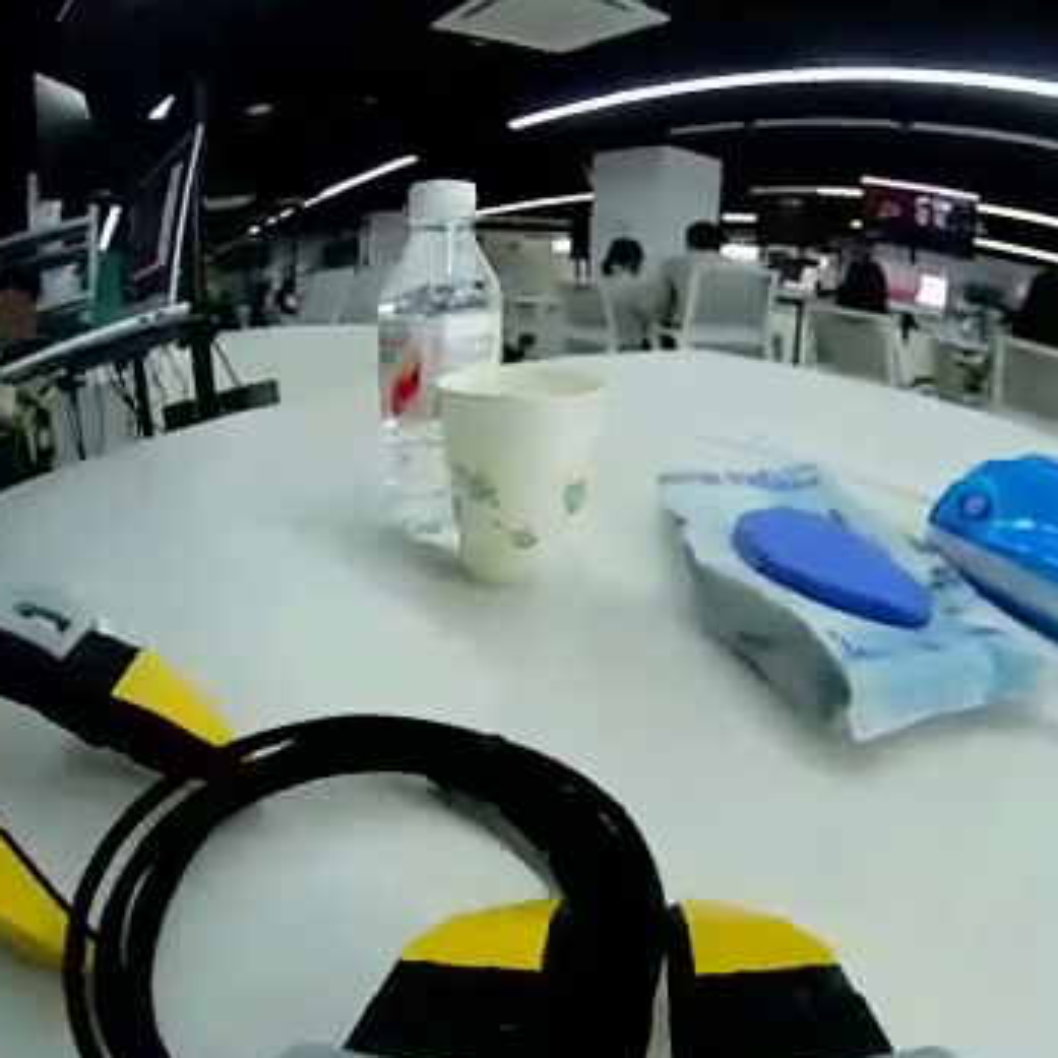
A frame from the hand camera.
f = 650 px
1. If the robot grabbed the white paper cup when it meant to grab the blue tissue packet located at (858, 675), did it err to the left or right?
left
2. Is the claim 'the blue tissue packet located at (858, 675) is nearer the camera than the blue oval lid' true?
yes
3. If I push the blue tissue packet located at (858, 675) from its right side, will it move toward the centre or away from the centre of the photo?
toward the centre
4. Is the blue oval lid the wrong answer to 'which is more to the right in this image, the blue oval lid or the white paper cup?'
no
5. If you ran a tape measure from the lens to each object, which of the blue oval lid or the blue tissue packet located at (858, 675) would give the larger reading?
the blue oval lid
6. Does a band rising from the image's bottom edge touch the blue tissue packet located at (858, 675) before it touches the white paper cup?
yes
